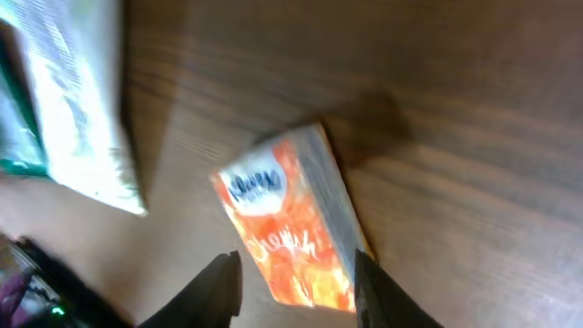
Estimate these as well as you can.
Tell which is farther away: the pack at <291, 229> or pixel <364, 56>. The pack at <291, 229>
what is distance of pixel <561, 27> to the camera 7.5cm
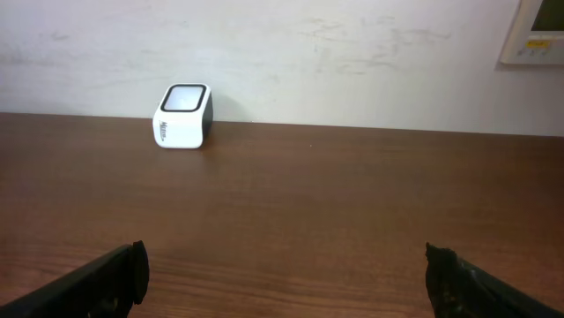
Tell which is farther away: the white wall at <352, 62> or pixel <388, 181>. The white wall at <352, 62>
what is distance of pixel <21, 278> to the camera 28.8cm
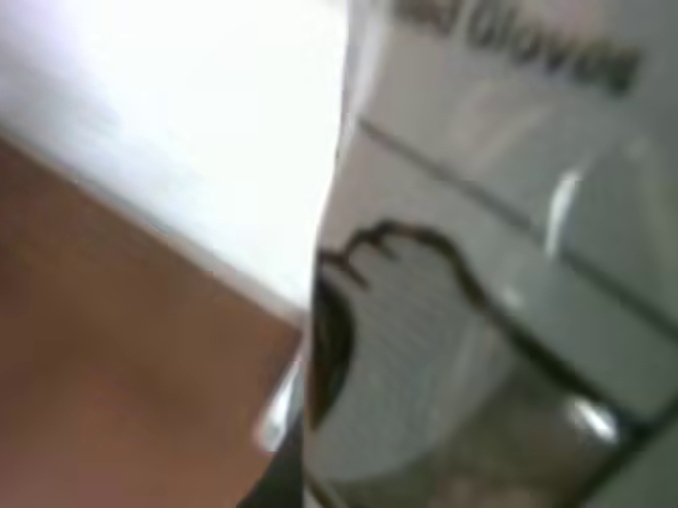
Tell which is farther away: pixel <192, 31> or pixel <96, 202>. Pixel <96, 202>
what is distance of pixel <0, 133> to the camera 68.4cm
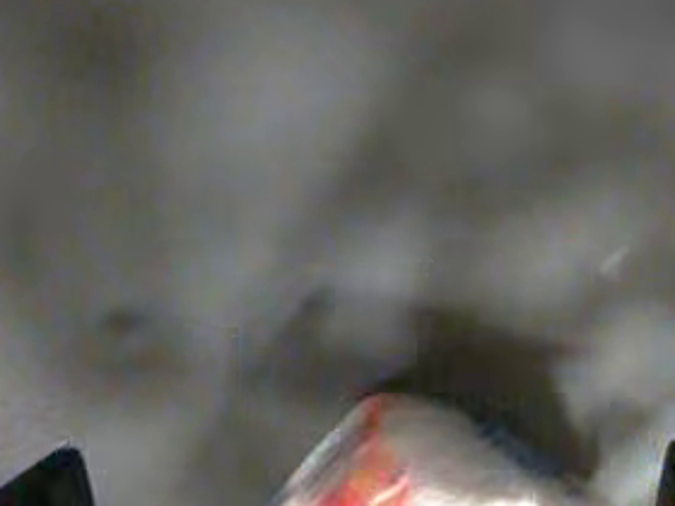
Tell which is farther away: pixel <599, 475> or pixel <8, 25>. Pixel <599, 475>
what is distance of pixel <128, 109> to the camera 11.1cm
